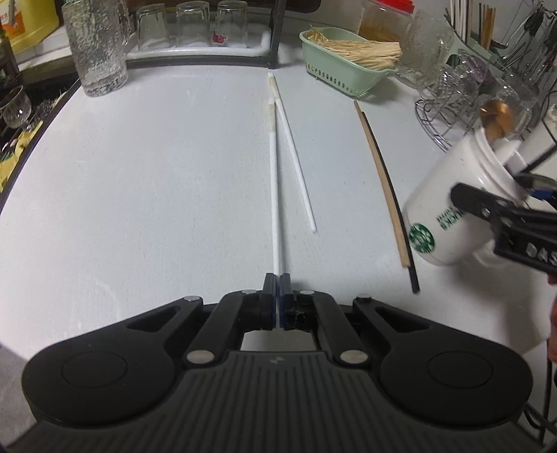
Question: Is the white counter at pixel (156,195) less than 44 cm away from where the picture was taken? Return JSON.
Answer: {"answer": true}

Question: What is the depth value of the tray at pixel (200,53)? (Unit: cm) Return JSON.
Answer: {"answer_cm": 32.3}

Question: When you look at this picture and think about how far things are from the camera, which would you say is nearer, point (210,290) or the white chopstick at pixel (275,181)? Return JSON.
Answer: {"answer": "point (210,290)"}

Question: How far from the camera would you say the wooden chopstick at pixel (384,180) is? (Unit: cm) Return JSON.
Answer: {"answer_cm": 26.8}

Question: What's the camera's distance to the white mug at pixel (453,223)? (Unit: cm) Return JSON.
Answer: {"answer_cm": 18.0}

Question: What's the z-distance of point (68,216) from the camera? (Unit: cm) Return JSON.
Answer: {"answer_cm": 19.3}

